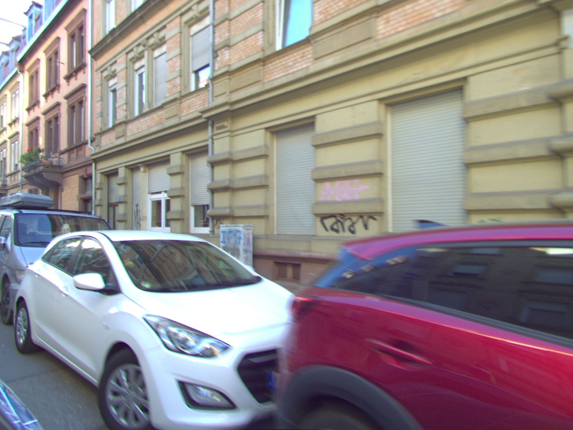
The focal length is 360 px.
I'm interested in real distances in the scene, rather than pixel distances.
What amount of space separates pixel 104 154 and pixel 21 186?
41.5 feet

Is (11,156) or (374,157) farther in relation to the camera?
(11,156)

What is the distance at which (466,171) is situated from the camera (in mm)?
5555

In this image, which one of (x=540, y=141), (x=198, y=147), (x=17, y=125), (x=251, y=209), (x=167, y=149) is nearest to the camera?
(x=540, y=141)

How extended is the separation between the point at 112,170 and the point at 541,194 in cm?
1359

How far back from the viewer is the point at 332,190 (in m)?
6.84

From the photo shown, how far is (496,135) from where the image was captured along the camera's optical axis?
501 cm

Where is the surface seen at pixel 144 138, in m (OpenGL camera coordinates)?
(-4.61, 2.39, -11.52)

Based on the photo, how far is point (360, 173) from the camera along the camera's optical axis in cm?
640

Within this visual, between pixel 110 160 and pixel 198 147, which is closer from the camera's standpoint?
pixel 198 147

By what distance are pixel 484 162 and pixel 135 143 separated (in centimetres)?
1054

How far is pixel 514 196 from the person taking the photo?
481 cm

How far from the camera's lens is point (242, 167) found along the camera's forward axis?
28.0ft

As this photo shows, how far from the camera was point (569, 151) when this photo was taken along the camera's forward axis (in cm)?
442

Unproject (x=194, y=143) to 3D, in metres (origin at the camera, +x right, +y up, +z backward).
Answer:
(-2.57, 1.95, -9.98)

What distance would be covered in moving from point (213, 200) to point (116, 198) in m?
5.85

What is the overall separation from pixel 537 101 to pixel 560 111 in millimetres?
290

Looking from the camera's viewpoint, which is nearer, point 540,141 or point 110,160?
point 540,141

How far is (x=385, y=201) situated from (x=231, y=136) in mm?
4382

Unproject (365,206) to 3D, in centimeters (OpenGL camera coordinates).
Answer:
(139, 14, -627)

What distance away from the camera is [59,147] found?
18591mm

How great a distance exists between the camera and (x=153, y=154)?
38.0 ft

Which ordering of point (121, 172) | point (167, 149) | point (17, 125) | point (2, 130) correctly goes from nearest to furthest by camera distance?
point (167, 149) < point (121, 172) < point (17, 125) < point (2, 130)
